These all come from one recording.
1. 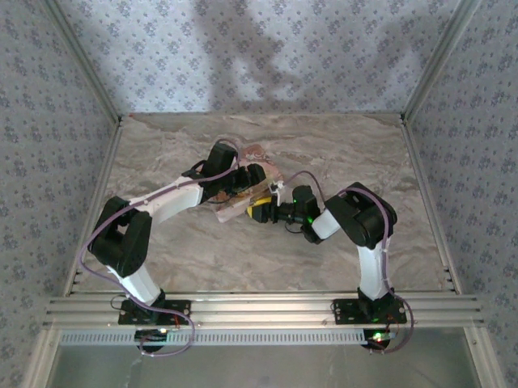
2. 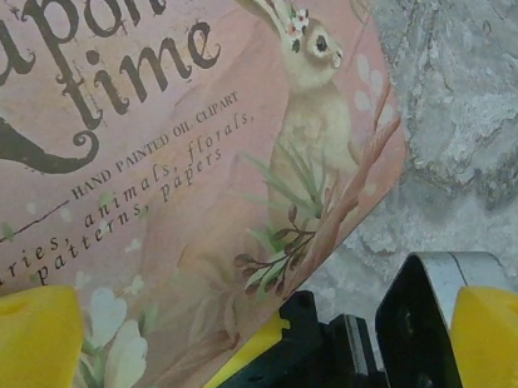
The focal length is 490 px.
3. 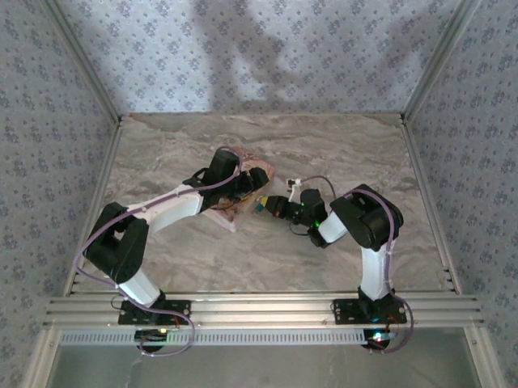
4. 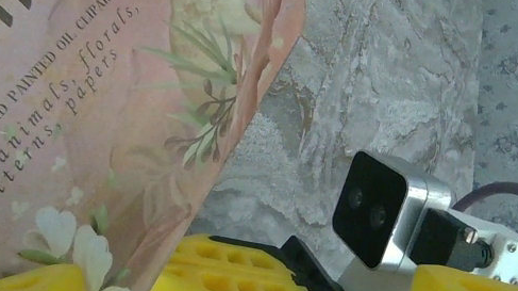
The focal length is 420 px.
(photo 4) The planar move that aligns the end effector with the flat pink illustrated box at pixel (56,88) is 4.3 centimeters left and 4.0 centimeters up.
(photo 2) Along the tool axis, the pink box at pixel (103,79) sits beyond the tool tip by 2.5 centimeters.
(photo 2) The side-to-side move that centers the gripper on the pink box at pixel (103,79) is 3.3 centimeters left.
